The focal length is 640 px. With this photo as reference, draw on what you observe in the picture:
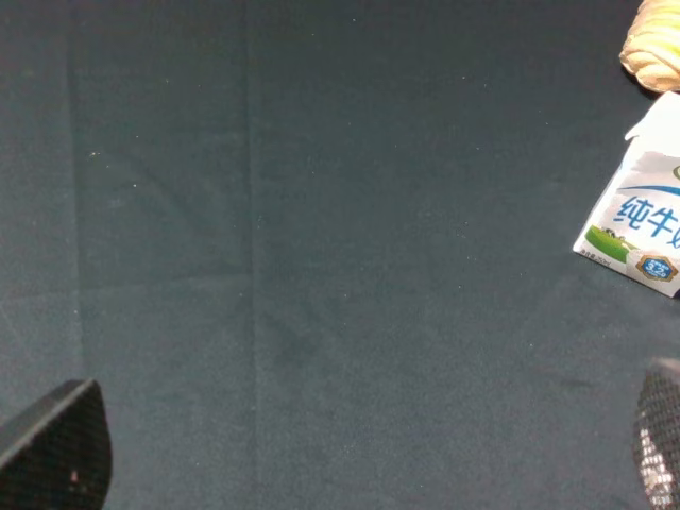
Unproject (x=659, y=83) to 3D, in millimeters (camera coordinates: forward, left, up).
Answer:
(469, -231, 121)

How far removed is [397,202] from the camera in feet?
1.410

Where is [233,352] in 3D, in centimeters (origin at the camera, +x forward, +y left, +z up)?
(37.4, 6.1, -5.8)

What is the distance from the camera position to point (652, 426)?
10.6 centimetres

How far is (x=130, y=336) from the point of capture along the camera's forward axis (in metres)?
0.378

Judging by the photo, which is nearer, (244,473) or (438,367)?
(244,473)

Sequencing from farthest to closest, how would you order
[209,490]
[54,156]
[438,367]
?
1. [54,156]
2. [438,367]
3. [209,490]

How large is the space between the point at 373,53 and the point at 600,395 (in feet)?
0.977

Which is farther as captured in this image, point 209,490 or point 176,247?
point 176,247

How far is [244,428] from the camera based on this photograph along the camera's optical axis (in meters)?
0.351

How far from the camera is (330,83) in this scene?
48.7 cm

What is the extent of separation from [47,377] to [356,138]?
9.83 inches

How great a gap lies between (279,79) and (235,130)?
0.193ft

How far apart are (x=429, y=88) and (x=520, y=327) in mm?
199

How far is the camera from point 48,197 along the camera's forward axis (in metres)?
0.430

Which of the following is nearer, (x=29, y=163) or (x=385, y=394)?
(x=385, y=394)

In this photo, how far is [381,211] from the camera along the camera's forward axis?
1.396ft

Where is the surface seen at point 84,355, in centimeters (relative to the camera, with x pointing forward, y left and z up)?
(37.2, 14.5, -5.9)

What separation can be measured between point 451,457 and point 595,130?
260 millimetres

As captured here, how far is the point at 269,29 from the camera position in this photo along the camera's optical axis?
518mm

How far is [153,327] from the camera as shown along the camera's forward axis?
381 mm

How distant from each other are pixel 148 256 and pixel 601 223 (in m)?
0.275

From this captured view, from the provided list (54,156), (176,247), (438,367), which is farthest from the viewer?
(54,156)
